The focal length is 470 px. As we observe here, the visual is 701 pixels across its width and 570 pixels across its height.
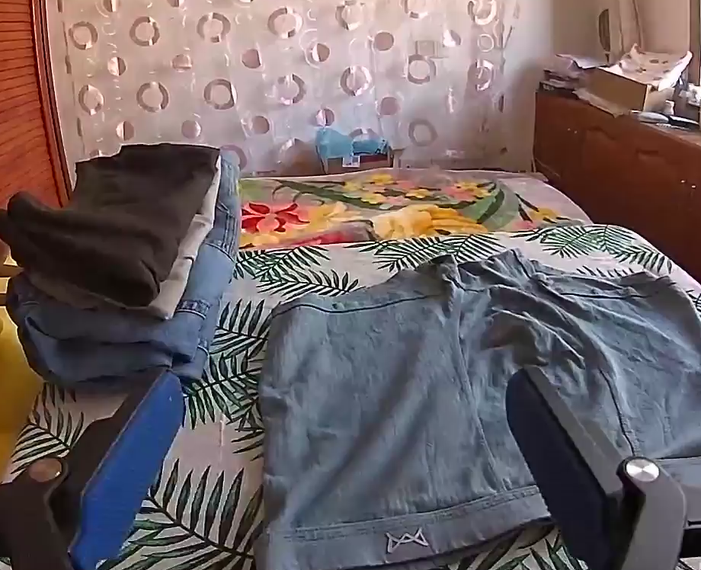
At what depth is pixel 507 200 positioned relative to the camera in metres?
1.360

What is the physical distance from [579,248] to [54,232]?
21.47 inches

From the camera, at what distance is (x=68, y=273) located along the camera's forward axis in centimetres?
28.7

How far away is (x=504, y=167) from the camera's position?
2.272 metres

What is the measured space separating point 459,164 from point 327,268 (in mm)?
1905

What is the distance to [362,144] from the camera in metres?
2.092

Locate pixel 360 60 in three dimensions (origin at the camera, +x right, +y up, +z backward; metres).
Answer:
(0.046, 1.012, -1.972)

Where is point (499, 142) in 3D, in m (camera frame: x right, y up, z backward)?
(0.748, 0.700, -2.205)

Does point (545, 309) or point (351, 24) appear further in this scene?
point (351, 24)

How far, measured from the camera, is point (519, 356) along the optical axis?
1.173ft

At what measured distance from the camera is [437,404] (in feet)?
1.045

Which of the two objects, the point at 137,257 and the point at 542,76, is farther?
the point at 542,76

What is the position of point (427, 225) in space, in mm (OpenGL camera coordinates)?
(198, 151, -1205)

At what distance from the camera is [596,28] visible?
6.484ft

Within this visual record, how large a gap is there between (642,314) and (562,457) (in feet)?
1.325

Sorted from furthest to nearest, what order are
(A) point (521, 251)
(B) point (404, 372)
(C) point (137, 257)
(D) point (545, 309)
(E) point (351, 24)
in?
(E) point (351, 24) > (A) point (521, 251) > (D) point (545, 309) > (B) point (404, 372) > (C) point (137, 257)

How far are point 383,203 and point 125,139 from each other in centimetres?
141.0

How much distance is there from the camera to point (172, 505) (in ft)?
0.838

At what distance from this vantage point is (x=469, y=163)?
223.0 cm

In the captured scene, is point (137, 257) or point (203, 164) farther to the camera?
point (203, 164)

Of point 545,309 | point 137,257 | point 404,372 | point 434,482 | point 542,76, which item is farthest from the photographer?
point 542,76

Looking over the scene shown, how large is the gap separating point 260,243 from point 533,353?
877 millimetres

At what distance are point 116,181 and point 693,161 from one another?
1.636m
